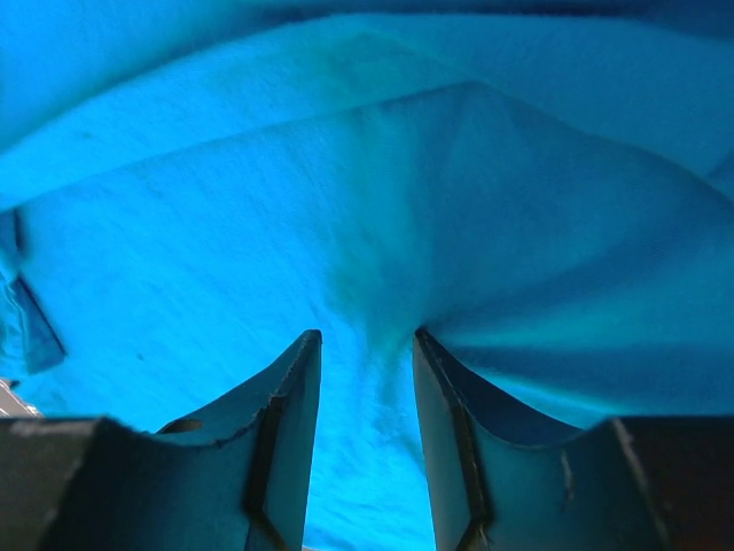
[request] Looking at the image, is the blue cloth near (235, 177) situated on the gripper's left or right?
[reply] left
